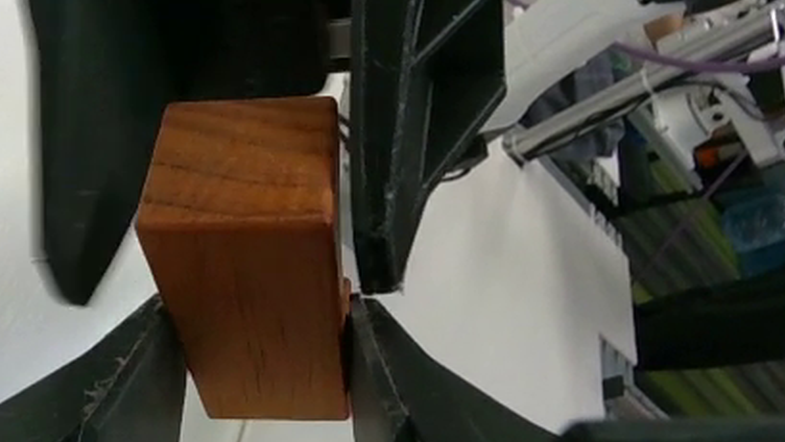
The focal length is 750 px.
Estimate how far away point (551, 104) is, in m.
1.044
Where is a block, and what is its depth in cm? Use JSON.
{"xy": [246, 254], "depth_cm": 11.6}
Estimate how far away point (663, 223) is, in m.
3.741
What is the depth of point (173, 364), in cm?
13.0
